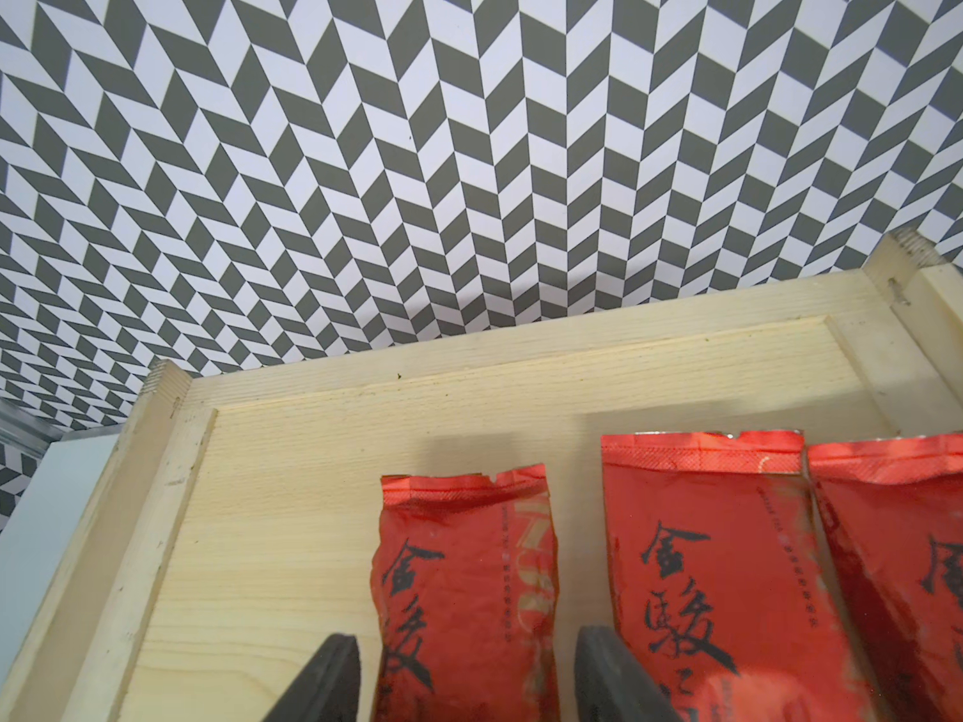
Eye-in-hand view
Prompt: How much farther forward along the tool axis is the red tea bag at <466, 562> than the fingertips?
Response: The forward distance from the fingertips along the gripper's axis to the red tea bag at <466, 562> is 0.013 m.

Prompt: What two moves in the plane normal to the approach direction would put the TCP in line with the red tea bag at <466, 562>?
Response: For a straight-on approach to the red tea bag at <466, 562>, shift the end effector 0.007 m to the right and 0.009 m up.

